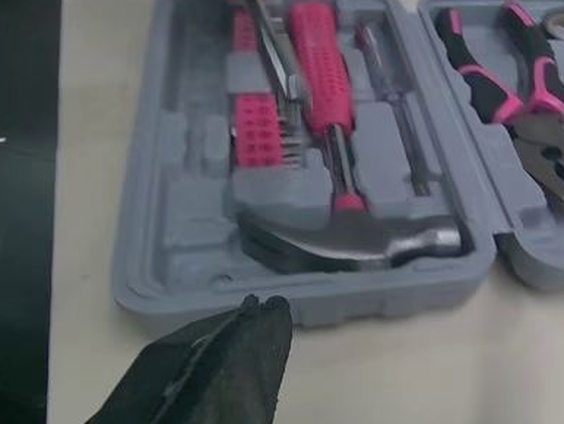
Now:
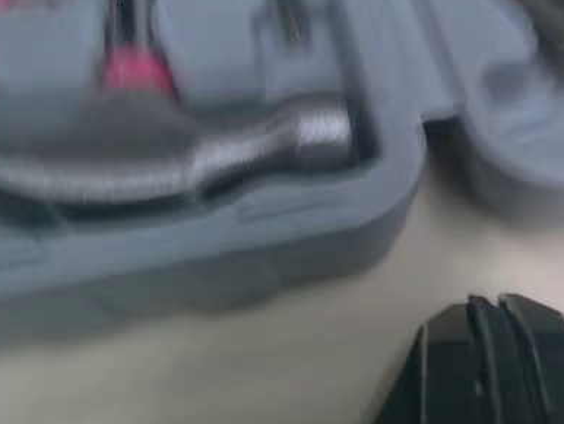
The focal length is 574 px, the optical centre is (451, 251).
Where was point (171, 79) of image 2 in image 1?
[367, 207]
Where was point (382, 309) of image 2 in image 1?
[470, 324]
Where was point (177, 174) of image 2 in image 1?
[381, 251]
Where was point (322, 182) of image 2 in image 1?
[448, 258]
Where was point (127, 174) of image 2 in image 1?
[361, 249]
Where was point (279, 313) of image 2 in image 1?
[420, 323]
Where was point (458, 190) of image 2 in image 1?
[506, 270]
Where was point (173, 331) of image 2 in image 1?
[369, 327]
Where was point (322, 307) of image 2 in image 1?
[441, 322]
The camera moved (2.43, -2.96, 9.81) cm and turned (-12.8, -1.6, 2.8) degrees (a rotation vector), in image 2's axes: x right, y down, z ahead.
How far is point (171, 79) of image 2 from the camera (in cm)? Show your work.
In image 1: (367, 207)
Lens distortion: small
Corrected for the turn = (367, 207) rotated by (12.8, 1.6, -2.8) degrees = (375, 78)
Shift in x = 375 - 171 = 204 px
Pixels from centre = 375 - 451 = -76 px
Depth = (focal length * move right - pixels from centre * move ahead) / shift = (574 * 2.43 - (-76) * 9.81) / 204 = (1394.82 - (-745.56)) / 204 = 2140.38 / 204 = 10.5 cm
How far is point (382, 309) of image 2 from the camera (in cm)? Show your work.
In image 1: (470, 324)
Lens distortion: small
Corrected for the turn = (470, 324) rotated by (12.8, 1.6, -2.8) degrees = (486, 194)
Shift in y = 194 - 309 = -115 px
Pixels from centre = 194 - 251 = -57 px
Depth = (focal length * move down - pixels from centre * move ahead) / shift = (574 * (-2.96) - (-57) * 9.81) / (-115) = (-1699.04 - (-559.17)) / (-115) = -1139.87 / (-115) = 9.9 cm
